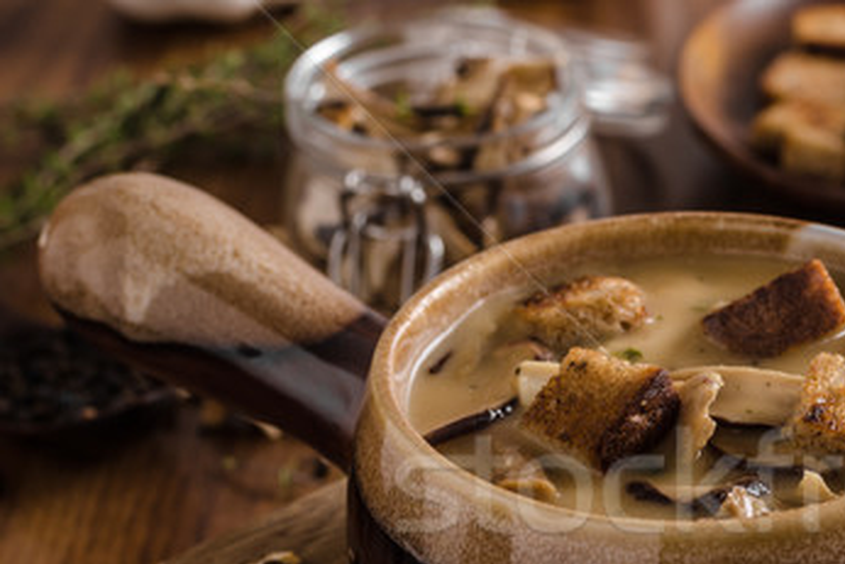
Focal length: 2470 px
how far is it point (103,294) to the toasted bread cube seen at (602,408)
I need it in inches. 4.5
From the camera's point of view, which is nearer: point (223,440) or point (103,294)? point (103,294)
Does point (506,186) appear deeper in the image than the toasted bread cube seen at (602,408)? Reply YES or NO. YES
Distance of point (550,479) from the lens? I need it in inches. 18.8
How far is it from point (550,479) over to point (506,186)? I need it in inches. 8.7
